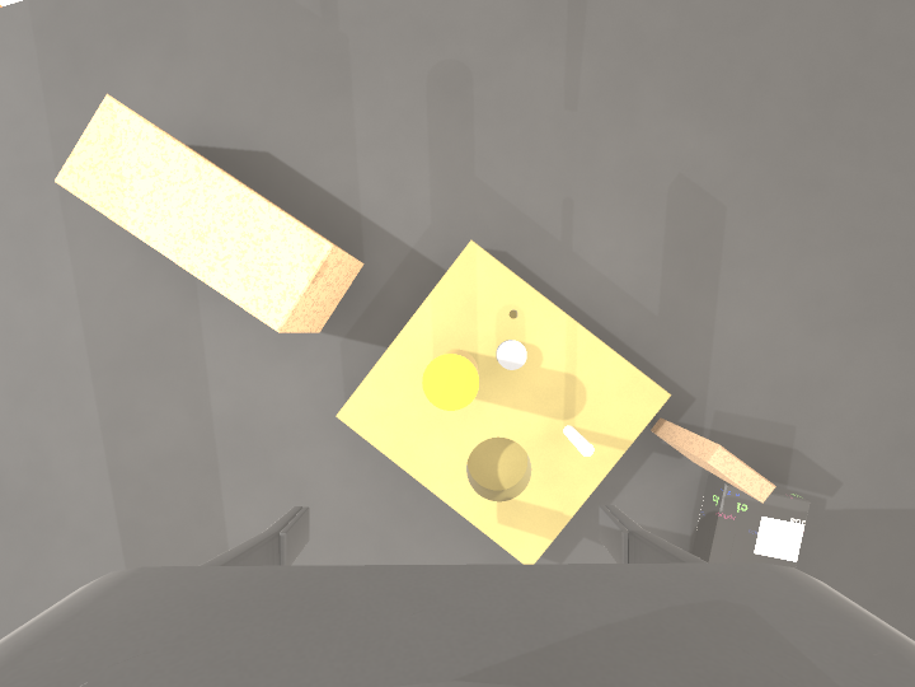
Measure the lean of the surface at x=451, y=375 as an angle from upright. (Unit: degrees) 90
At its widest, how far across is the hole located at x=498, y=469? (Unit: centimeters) 3.5
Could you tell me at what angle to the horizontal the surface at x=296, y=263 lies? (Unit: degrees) 0
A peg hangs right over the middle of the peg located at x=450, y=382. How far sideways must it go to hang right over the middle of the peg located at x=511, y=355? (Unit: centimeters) 3.0
